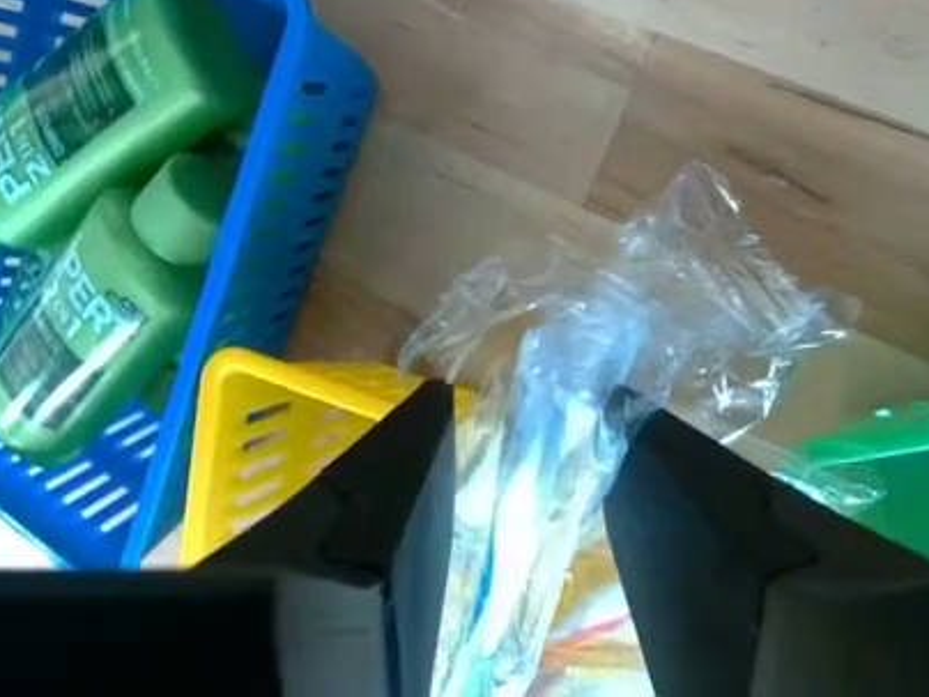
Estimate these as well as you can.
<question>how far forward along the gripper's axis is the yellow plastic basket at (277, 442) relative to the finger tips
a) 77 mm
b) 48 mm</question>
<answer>b</answer>
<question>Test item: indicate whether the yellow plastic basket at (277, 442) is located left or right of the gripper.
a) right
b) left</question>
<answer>b</answer>
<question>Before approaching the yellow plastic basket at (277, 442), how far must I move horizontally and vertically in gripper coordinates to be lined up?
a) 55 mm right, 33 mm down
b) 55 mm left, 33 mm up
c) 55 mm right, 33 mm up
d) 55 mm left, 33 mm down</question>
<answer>d</answer>
